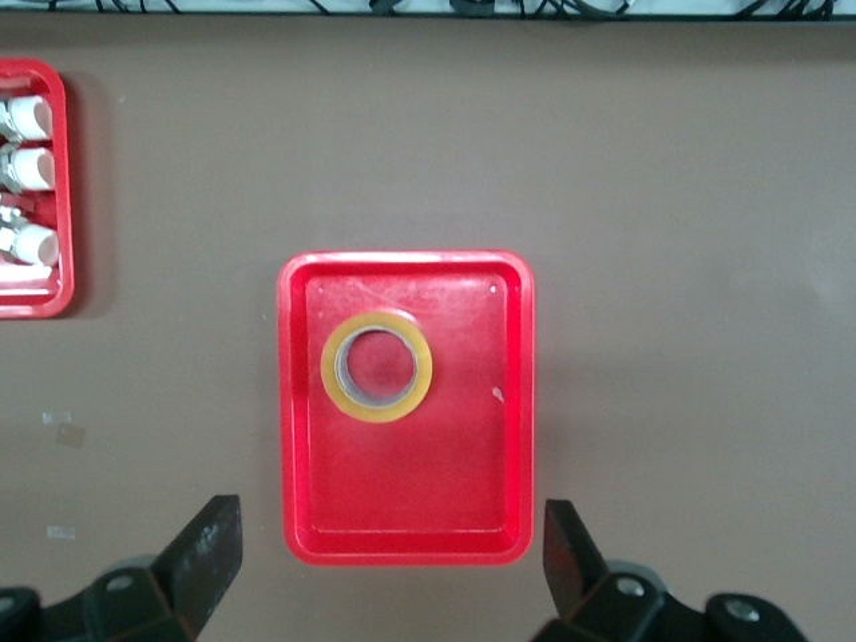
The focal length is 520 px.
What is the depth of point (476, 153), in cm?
55.3
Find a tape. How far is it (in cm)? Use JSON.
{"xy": [377, 364], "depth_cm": 56.5}
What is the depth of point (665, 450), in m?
0.567
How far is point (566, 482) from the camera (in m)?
0.570
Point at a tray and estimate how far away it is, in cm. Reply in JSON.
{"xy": [401, 494], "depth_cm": 57.2}
